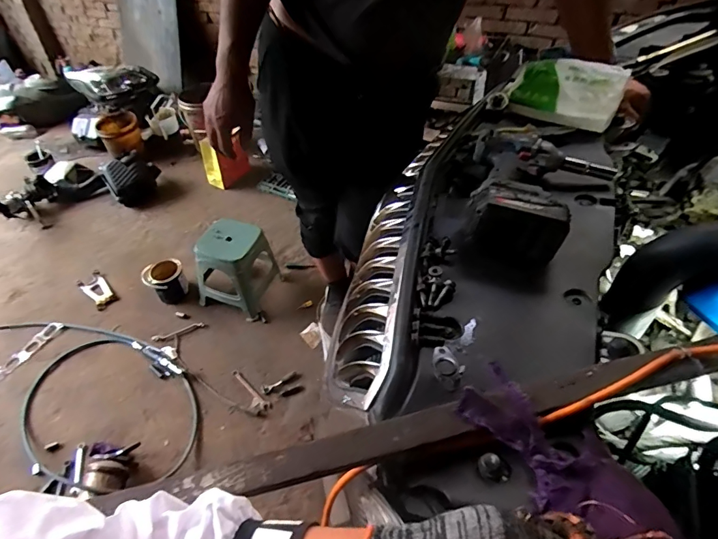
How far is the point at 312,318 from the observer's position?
192.0 cm

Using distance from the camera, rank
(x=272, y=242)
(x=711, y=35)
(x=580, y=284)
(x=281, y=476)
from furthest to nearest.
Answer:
(x=272, y=242) > (x=711, y=35) > (x=580, y=284) > (x=281, y=476)

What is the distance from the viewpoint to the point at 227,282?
6.165 feet

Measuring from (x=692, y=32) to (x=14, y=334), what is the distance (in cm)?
250.6

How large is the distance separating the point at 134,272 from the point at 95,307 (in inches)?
9.32

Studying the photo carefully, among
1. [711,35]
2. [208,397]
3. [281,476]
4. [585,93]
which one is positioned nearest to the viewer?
[281,476]

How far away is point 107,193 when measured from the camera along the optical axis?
2471 millimetres

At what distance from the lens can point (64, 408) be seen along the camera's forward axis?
1.559 meters

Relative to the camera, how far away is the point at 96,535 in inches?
10.67

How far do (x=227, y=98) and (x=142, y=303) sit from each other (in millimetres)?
1409

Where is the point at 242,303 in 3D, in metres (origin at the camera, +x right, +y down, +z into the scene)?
(-0.516, 0.148, 1.871)

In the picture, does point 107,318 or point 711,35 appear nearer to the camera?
point 711,35

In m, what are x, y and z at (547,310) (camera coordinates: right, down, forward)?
(0.228, 0.051, 0.563)

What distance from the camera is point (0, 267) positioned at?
2.038 m

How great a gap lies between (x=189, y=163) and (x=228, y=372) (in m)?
1.577

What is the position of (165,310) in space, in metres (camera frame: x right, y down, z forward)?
(-0.880, 0.188, 1.886)

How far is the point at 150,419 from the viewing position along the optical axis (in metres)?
1.548

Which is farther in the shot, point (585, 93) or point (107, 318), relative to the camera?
point (107, 318)

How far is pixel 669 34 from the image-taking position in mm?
1072

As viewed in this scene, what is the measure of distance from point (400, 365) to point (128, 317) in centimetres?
175.2

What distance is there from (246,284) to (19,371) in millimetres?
992

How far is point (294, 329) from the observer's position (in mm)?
1879

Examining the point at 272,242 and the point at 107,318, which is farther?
the point at 272,242
